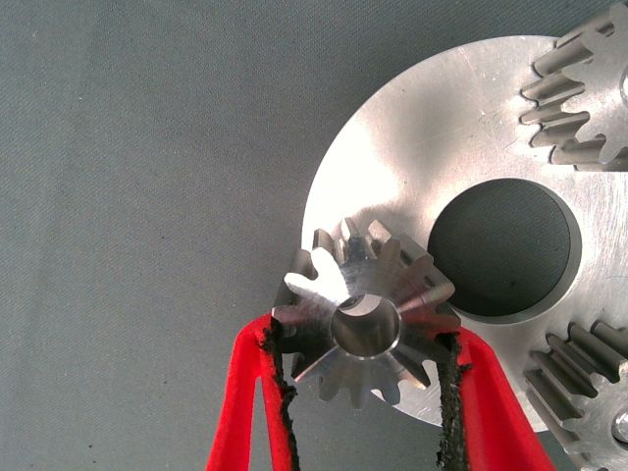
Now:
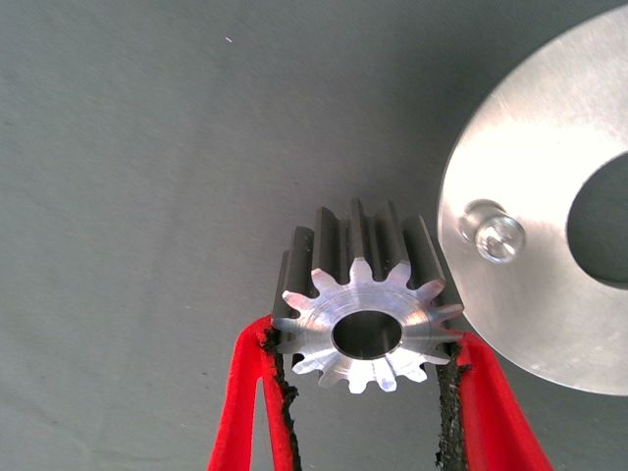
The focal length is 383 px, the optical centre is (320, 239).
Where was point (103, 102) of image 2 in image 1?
out of view
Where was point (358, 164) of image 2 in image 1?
[221, 210]
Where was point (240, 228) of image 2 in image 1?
[110, 282]
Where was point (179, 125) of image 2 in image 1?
[36, 179]
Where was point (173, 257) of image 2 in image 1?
[42, 318]
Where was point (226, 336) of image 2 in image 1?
[107, 399]
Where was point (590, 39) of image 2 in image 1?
[418, 78]
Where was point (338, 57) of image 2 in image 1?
[188, 105]
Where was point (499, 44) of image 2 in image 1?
[342, 85]
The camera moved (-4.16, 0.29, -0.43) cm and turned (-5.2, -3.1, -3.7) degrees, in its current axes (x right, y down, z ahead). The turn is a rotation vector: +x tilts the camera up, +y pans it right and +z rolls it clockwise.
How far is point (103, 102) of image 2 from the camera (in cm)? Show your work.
In image 1: out of view, so can't triangulate
Depth ≈ 15.0 cm
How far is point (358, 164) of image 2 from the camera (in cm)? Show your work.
In image 1: (221, 210)
Lens distortion: small
With the camera's turn undone = (221, 210) rotated by (5.2, 3.1, 3.7) degrees = (245, 170)
Shift in x = 245 - 358 = -113 px
Pixels from centre = 245 - 320 = -75 px
Depth = (focal length × move right - pixels from centre × move ahead) / shift = (383 × (-4.16) - (-75) × (-0.43)) / (-113) = (-1593.28 - 32.25) / (-113) = -1625.53 / (-113) = 14.4 cm
